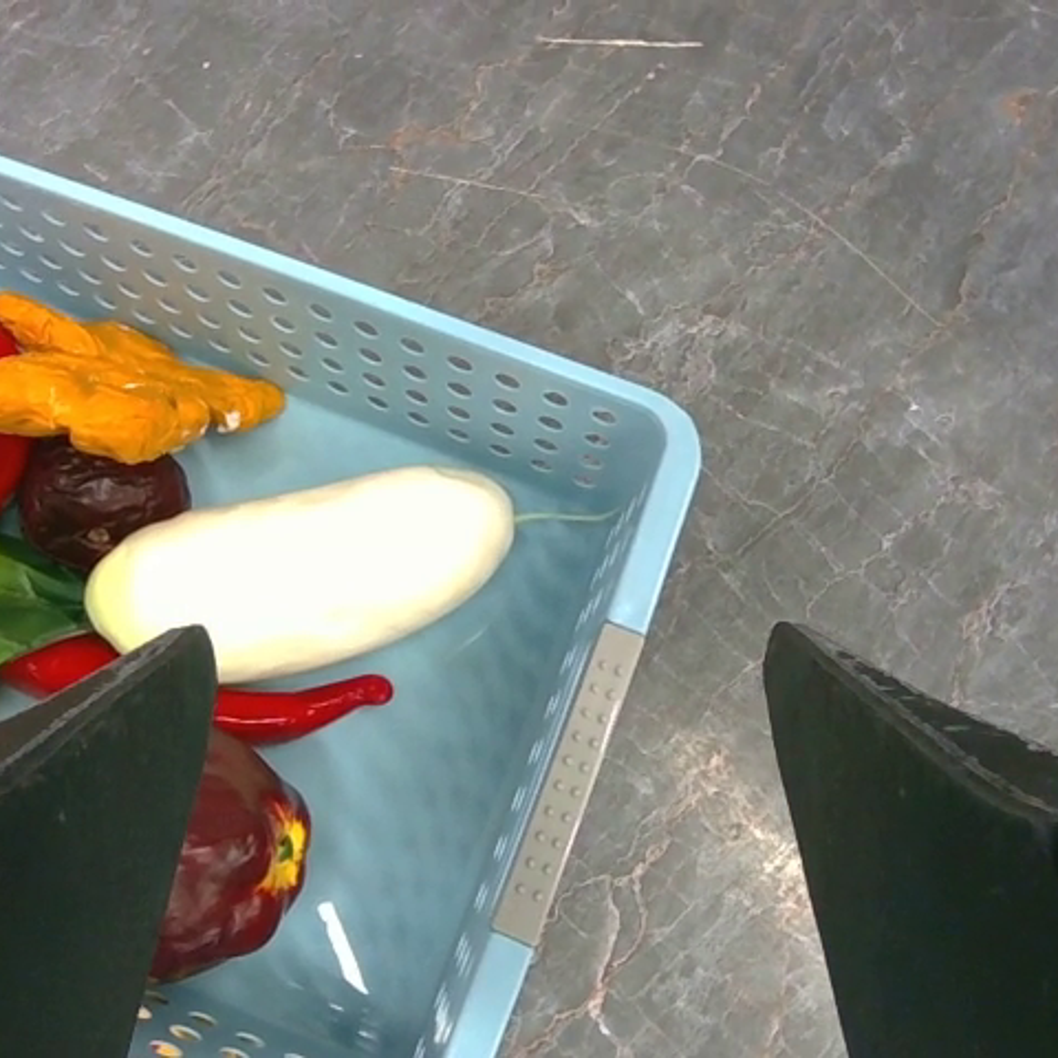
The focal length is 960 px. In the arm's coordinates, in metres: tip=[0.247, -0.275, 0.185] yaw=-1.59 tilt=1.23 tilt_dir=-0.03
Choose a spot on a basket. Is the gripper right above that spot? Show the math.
Basket: at (444, 781)
Going straight down, the gripper lands at: (487, 764)
Error right in the picture ~ -0.014 m
Error up in the picture ~ -0.004 m
Picture right, in the arm's axes = (cos(yaw), sin(yaw)) = (cos(-1.59), sin(-1.59)) = (-0.019, -1.000)
Picture up, in the arm's axes = (-sin(yaw), cos(yaw)) = (1.000, -0.019)
Move = error right * picture right + error up * picture up = -0.014 * (-0.019, -1.000) + (-0.004) * (1.000, -0.019) = (-0.004, 0.014) m
New position = tip + move = (0.247, -0.275) + (-0.004, 0.014) = (0.243, -0.261) m
Distance to move = sqrt((-0.004)**2 + 0.014**2) = 0.015 m
Lined up (within 0.02 m)? 0.015 < 0.02, so yes
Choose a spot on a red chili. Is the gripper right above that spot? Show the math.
Red chili: at (263, 717)
Going straight down, the gripper lands at: (487, 764)
Error right in the picture ~ -0.067 m
Error up in the picture ~ 0.013 m
Picture right, in the arm's axes = (cos(yaw), sin(yaw)) = (cos(-1.59), sin(-1.59)) = (-0.019, -1.000)
Picture up, in the arm's axes = (-sin(yaw), cos(yaw)) = (1.000, -0.019)
Move = error right * picture right + error up * picture up = -0.067 * (-0.019, -1.000) + 0.013 * (1.000, -0.019) = (0.014, 0.067) m
New position = tip + move = (0.247, -0.275) + (0.014, 0.067) = (0.261, -0.208) m
Distance to move = sqrt(0.014**2 + 0.067**2) = 0.068 m
Lined up (within 0.02 m)? 0.068 >= 0.02, so no
